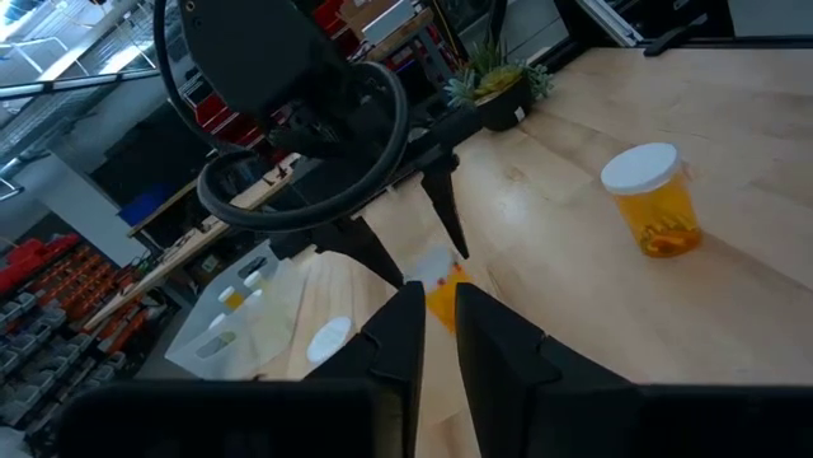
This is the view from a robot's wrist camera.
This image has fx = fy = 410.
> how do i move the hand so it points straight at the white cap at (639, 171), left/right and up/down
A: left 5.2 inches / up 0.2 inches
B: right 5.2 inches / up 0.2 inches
B
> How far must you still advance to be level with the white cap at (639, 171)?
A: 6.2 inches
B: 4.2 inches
A
